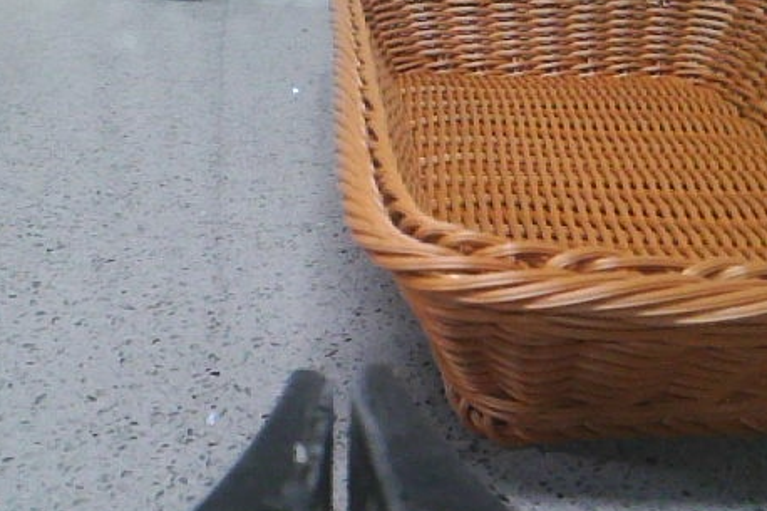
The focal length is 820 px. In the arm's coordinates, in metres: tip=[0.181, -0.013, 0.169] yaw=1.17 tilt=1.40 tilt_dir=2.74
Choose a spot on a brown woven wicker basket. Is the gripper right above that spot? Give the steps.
Brown woven wicker basket: at (608, 163)
Spot straight below the gripper: below the image
Error right in the image: about 0.122 m
Error up in the image: about 0.235 m
Image right, in the arm's axes = (cos(yaw), sin(yaw)) = (cos(1.17), sin(1.17)) = (0.390, 0.921)
Image up, in the arm's axes = (-sin(yaw), cos(yaw)) = (-0.921, 0.390)
Move = error right * image right + error up * image up = 0.122 * (0.390, 0.921) + 0.235 * (-0.921, 0.390) = (-0.169, 0.204) m
Goal = tip + move = (0.181, -0.013) + (-0.169, 0.204) = (0.012, 0.191) m
Distance to move = sqrt((-0.169)^2 + 0.204^2) = 0.265 m
Lined up (within 0.02 m)? 0.265 >= 0.02, so no
